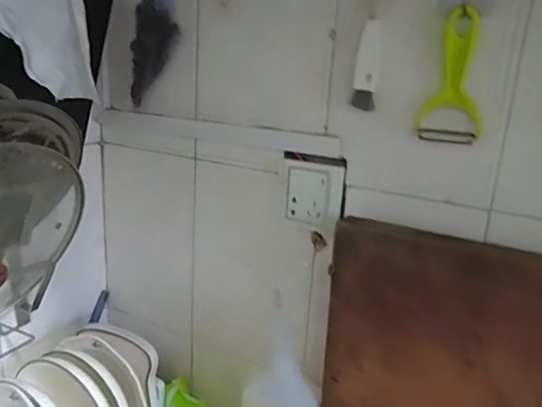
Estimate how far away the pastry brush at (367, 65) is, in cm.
53.2
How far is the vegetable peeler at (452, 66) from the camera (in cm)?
49.5
